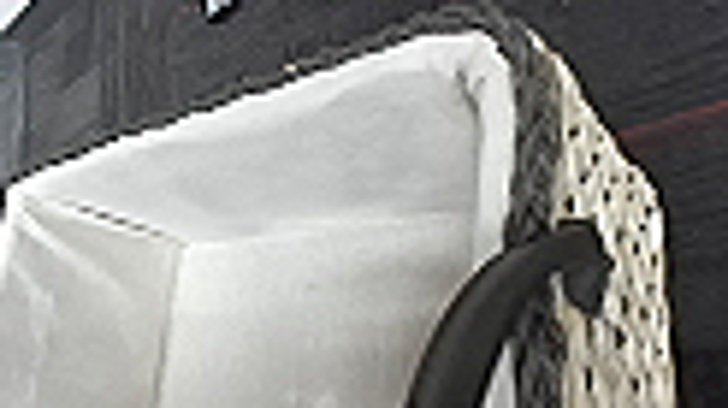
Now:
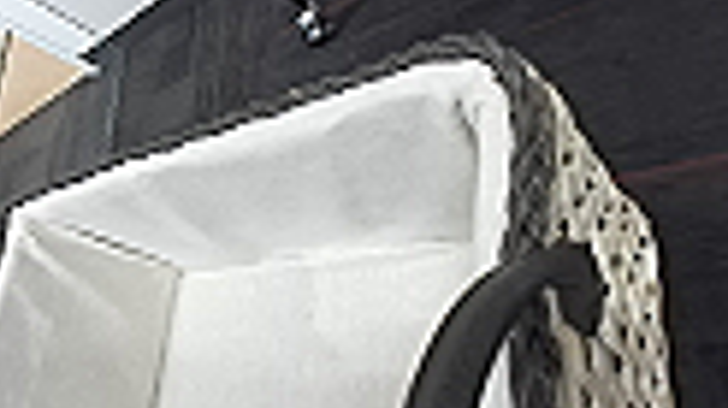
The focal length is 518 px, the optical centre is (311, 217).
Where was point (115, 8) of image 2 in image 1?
[5, 0]
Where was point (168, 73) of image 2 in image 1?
[71, 68]
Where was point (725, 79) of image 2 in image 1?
[678, 19]
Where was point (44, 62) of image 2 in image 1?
out of view
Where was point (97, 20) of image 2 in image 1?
out of view
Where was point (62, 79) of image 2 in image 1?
out of view
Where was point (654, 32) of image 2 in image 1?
out of view
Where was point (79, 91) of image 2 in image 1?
out of view
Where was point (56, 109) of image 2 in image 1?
out of view
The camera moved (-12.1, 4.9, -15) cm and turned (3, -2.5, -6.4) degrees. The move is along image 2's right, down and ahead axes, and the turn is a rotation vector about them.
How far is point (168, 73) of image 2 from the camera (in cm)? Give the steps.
Same point in image 1: (71, 68)
Lens distortion: small
Corrected for the turn = (71, 68) rotated by (-3, 2.5, 6.4) degrees = (117, 76)
Disparity in x = 117 − 168 = -51 px
Pixels from centre = 117 − 311 = -194 px
Depth = (focal length × move right − pixels from centre × move ahead) ÷ disparity = (518 × (-12.1) − (-194) × (-15)) ÷ (-51) = (-6267.8 − 2910) ÷ (-51) = -9177.8 ÷ (-51) = 180.0 cm
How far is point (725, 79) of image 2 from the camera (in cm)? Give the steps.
Same point in image 1: (678, 19)
Lens distortion: small
Corrected for the turn = (678, 19) rotated by (-3, 2.5, 6.4) degrees = (725, 87)
Disparity in y = 87 − 79 = 8 px, too small to triangulate
Estimated depth ≈ 73.1 cm
